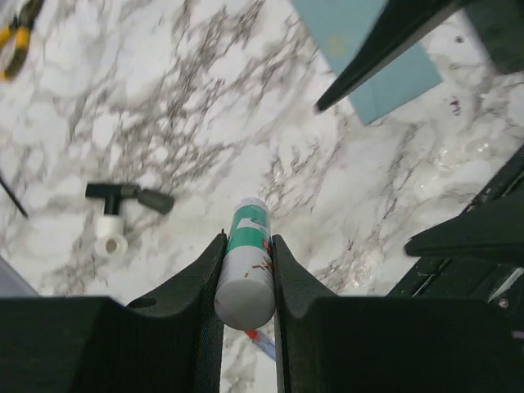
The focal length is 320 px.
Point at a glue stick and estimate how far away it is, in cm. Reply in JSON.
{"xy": [250, 295], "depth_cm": 7.9}
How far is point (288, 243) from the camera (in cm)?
43.0
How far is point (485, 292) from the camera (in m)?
0.39
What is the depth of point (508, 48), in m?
0.13
